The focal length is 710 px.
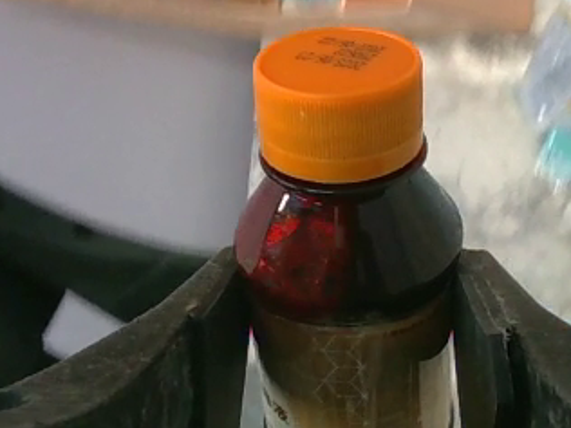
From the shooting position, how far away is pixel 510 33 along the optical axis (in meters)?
0.394

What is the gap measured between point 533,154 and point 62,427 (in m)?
0.359

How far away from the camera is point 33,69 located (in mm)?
635

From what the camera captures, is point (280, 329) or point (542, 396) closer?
point (542, 396)

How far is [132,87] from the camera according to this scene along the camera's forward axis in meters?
0.675

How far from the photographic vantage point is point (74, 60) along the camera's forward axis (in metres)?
0.649

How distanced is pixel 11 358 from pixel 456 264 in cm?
17.3

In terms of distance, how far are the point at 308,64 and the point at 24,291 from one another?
0.587 ft

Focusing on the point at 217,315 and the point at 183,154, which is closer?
the point at 217,315

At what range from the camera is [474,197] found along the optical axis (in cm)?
42.7

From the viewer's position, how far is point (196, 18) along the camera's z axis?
553mm

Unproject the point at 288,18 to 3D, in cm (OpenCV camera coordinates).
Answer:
(0.2, -13.0, 47.3)

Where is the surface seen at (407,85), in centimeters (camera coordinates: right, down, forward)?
(1.9, -2.0, 11.0)

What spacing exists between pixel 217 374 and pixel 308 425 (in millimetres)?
34

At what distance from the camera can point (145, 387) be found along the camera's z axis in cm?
8.4

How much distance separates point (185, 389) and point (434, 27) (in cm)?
36.8

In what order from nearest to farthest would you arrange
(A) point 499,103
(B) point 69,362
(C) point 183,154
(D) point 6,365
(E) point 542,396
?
(E) point 542,396
(B) point 69,362
(D) point 6,365
(A) point 499,103
(C) point 183,154

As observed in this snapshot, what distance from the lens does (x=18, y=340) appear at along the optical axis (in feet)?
0.830

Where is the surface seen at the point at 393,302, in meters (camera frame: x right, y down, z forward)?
(0.019, 0.015, 0.122)

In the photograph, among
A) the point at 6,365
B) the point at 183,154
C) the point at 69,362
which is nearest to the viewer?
the point at 69,362

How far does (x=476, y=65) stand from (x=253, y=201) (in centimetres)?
33.0

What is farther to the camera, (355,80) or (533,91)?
(533,91)

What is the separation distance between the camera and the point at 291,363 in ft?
0.442
